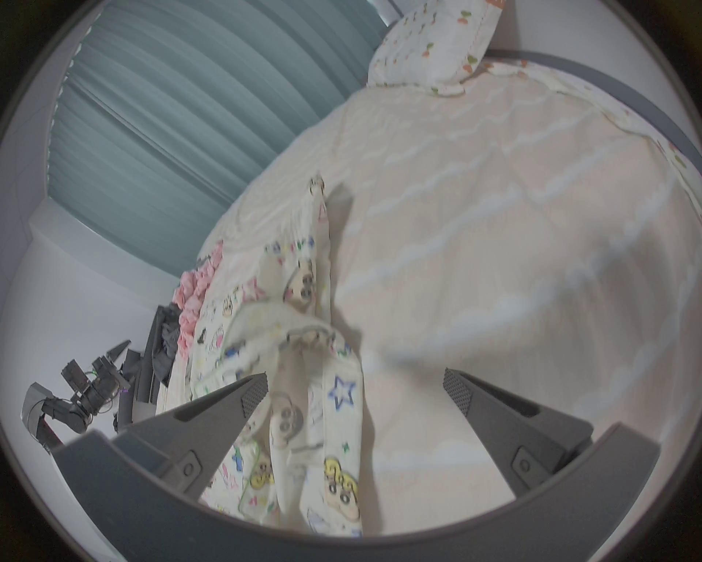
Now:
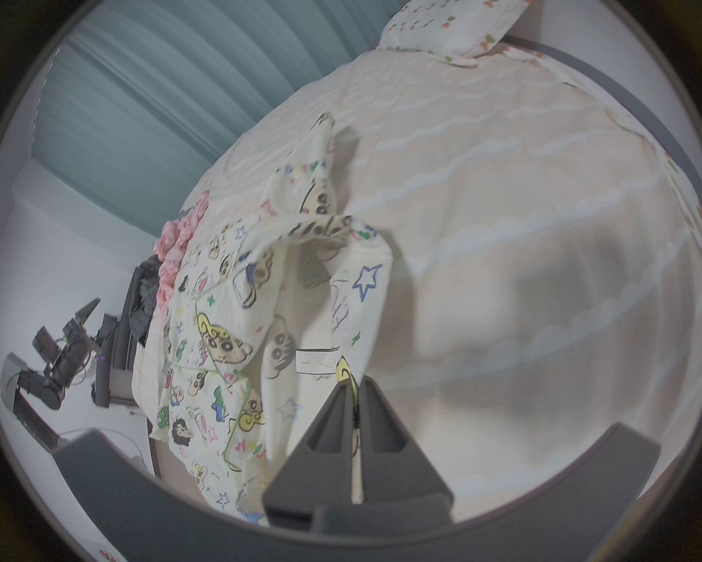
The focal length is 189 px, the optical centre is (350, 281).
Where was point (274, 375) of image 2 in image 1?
[282, 445]
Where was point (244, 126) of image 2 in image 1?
[252, 172]
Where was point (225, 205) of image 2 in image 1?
[237, 260]
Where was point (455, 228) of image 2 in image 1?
[449, 313]
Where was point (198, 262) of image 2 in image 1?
[214, 318]
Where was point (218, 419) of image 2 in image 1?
[238, 469]
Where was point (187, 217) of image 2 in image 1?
[204, 267]
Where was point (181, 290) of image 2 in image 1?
[200, 342]
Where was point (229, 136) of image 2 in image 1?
[240, 183]
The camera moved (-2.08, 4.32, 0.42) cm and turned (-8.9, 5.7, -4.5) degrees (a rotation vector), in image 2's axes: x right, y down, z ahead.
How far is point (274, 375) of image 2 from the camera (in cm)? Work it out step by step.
Same point in image 1: (282, 445)
Lens distortion: too large to triangulate
Depth ≈ 13.1 cm
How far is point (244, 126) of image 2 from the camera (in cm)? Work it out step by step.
Same point in image 1: (252, 172)
Lens distortion: too large to triangulate
Depth ≈ 99.6 cm
